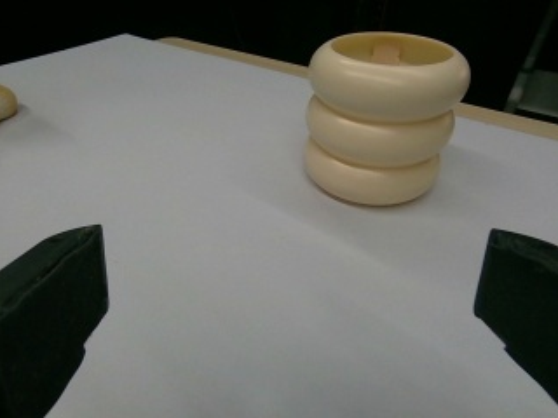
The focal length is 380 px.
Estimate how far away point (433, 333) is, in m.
0.192
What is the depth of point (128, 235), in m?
0.255
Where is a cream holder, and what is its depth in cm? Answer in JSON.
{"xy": [389, 77], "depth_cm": 22.0}
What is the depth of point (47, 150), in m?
0.351
